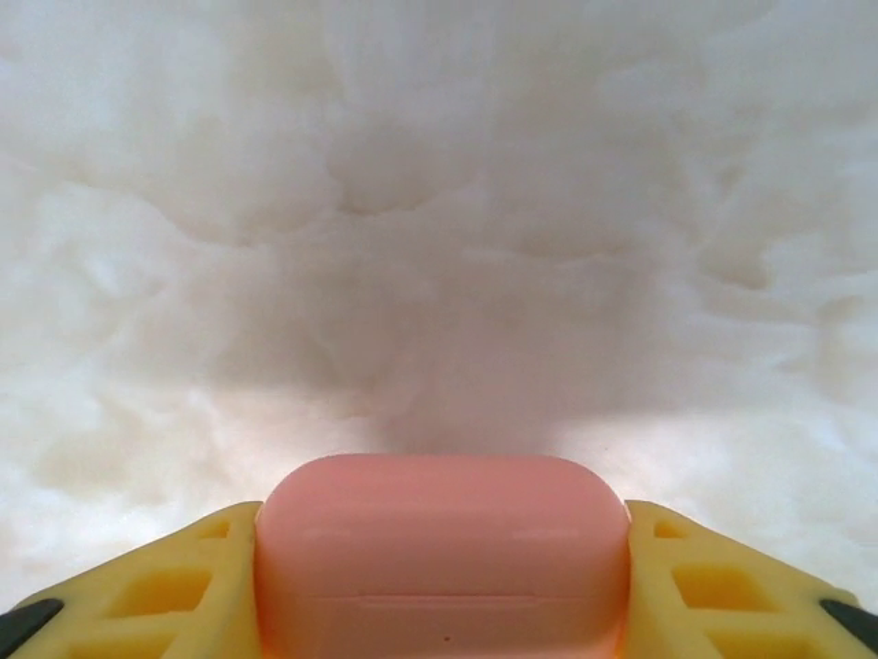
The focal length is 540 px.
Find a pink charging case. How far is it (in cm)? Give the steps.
Position in the image: (425, 556)
Opposite edges: (255, 556), (627, 556)
Apparent size = 627 - 255 = 372 px
Actual size ≈ 5.2 cm
Depth = focal length × actual size / apparent size = 540 × 5.2 / 372 = 7.5 cm
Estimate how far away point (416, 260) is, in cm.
11.1
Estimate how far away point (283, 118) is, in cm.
10.7
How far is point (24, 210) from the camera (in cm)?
11.5
